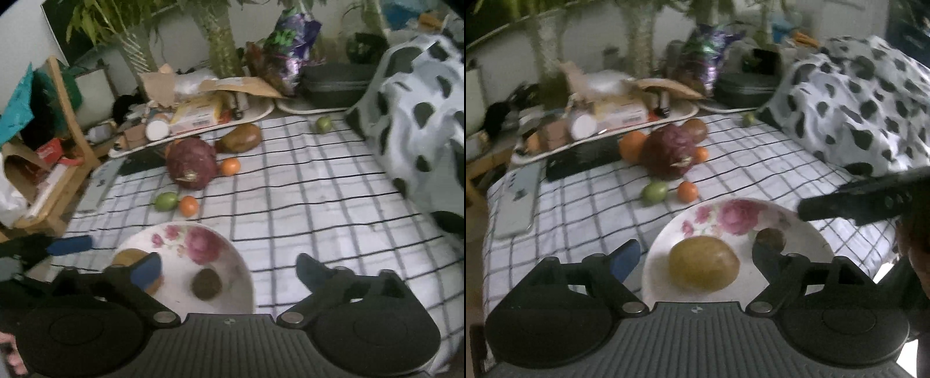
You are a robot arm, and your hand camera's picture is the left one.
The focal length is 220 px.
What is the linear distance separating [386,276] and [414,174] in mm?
232

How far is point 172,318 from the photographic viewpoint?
2.21 inches

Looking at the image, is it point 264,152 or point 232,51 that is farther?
point 232,51

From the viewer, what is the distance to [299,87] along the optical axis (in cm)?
39.9

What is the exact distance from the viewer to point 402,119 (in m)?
0.22

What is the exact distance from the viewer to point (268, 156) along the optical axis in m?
0.34

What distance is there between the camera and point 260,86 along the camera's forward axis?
0.41 metres

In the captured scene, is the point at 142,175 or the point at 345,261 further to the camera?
the point at 142,175

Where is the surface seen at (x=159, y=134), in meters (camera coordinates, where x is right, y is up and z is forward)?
(-0.159, 0.151, 0.453)

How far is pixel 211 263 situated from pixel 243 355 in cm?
19.4

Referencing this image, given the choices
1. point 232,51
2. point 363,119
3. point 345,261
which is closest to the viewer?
point 345,261

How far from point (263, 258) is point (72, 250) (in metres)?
0.21

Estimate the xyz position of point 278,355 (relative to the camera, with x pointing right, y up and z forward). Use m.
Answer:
(0.012, -0.036, 0.042)

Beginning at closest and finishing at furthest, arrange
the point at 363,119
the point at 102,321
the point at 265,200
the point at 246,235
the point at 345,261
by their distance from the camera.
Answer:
1. the point at 102,321
2. the point at 345,261
3. the point at 246,235
4. the point at 265,200
5. the point at 363,119

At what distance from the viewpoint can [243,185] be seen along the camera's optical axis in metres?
0.31

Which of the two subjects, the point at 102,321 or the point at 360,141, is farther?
the point at 360,141

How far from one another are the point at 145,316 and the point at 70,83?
1089mm

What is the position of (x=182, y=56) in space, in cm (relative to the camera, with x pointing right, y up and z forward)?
(-23.3, 71.7, 87.5)

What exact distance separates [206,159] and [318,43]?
0.43 meters

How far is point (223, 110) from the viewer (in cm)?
47.5

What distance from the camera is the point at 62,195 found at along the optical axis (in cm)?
64.3

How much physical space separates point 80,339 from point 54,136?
1053 mm

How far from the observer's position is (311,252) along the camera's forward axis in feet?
0.71
